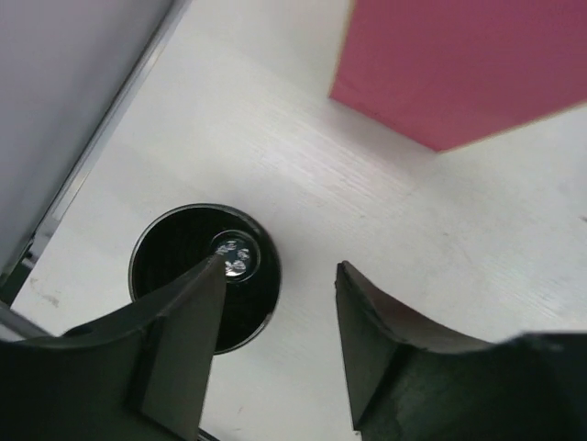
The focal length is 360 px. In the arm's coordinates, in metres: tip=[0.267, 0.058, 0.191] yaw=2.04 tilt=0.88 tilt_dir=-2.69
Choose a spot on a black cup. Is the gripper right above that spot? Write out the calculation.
Black cup: at (194, 231)
Spot straight below the gripper: (283, 243)
Offset right in the image ≈ -0.068 m
Offset up in the image ≈ 0.010 m
Image right, in the arm's axes = (cos(yaw), sin(yaw)) = (cos(2.04), sin(2.04)) = (-0.452, 0.892)
Image up, in the arm's axes = (-sin(yaw), cos(yaw)) = (-0.892, -0.452)
Move = offset right * image right + offset up * image up = -0.068 * (-0.452, 0.892) + 0.010 * (-0.892, -0.452) = (0.022, -0.065) m
Goal = tip + move = (0.267, 0.058) + (0.022, -0.065) = (0.289, -0.007) m
Distance to move = sqrt(0.022^2 + (-0.065)^2) = 0.069 m
Lined up (within 0.02 m)? 0.069 >= 0.02, so no
